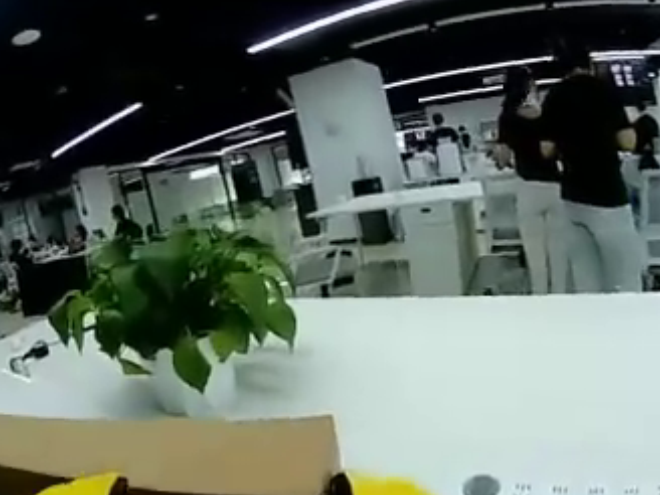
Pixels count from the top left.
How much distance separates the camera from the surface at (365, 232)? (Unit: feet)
15.9 feet

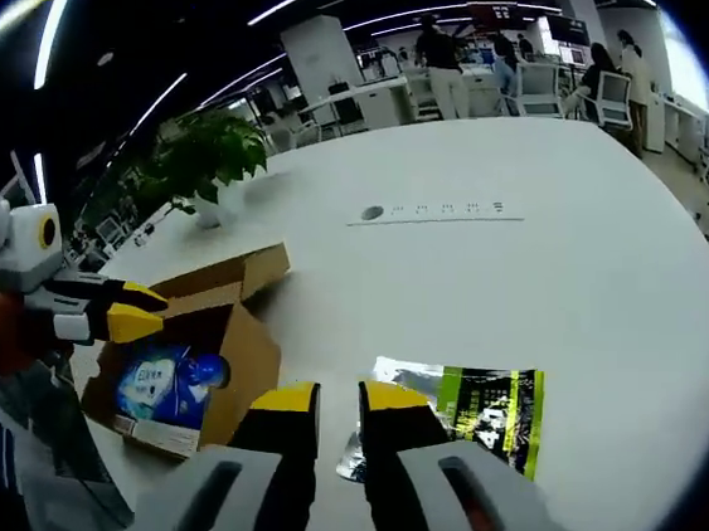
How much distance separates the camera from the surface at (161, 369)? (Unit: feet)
0.9 feet

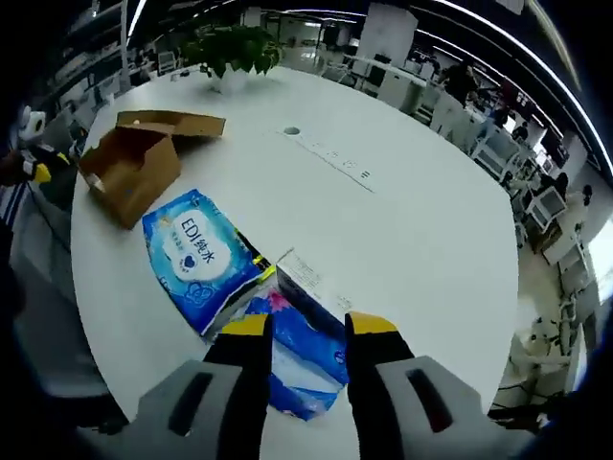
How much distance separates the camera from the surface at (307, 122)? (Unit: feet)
1.6 feet

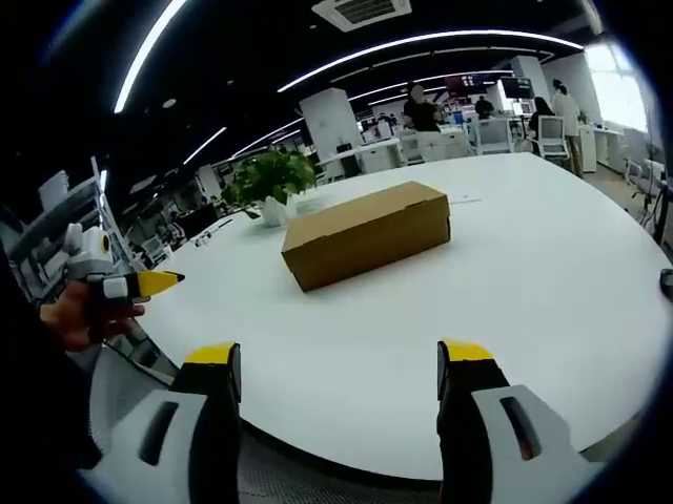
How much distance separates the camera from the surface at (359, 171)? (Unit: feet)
15.8 feet

